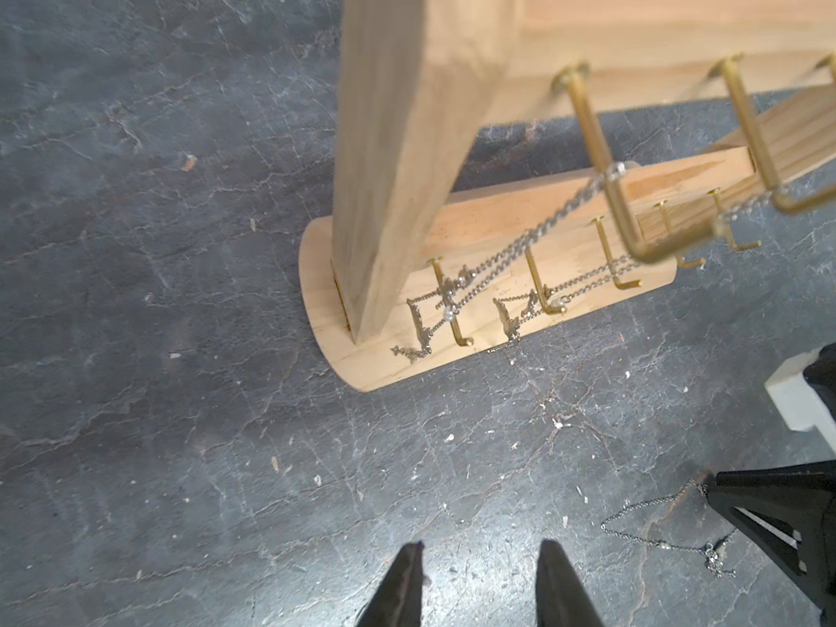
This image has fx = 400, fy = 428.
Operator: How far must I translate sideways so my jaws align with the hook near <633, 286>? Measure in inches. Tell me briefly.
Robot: About 4 inches right, I think.
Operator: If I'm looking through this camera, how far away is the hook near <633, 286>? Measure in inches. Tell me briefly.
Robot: Estimated at 10 inches.
